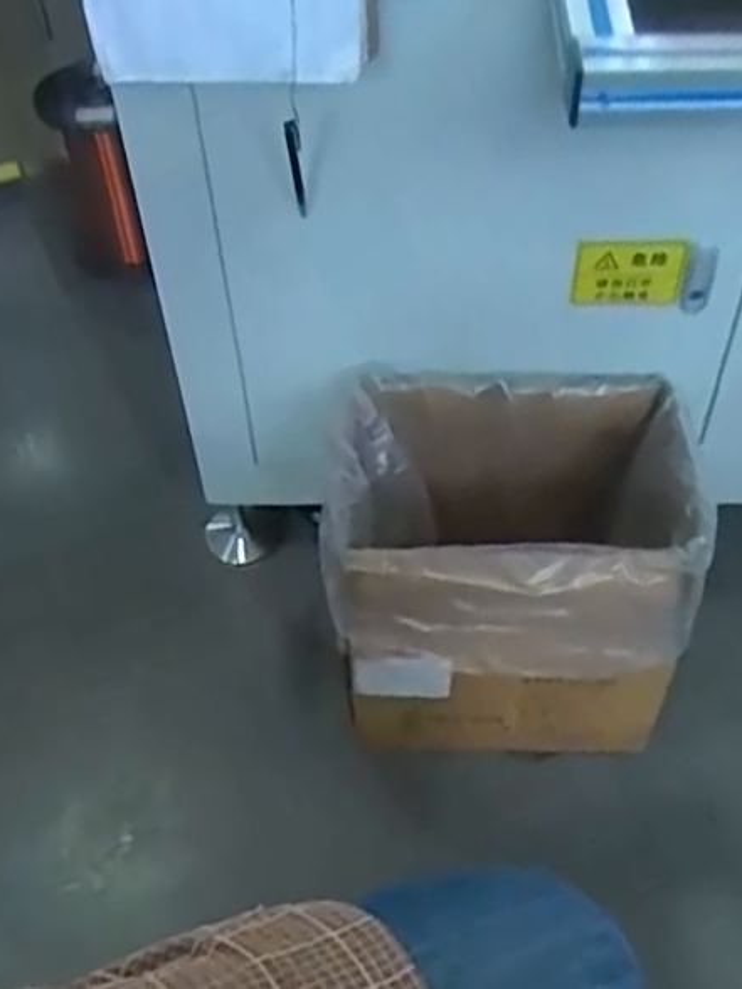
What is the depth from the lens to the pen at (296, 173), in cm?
92.4
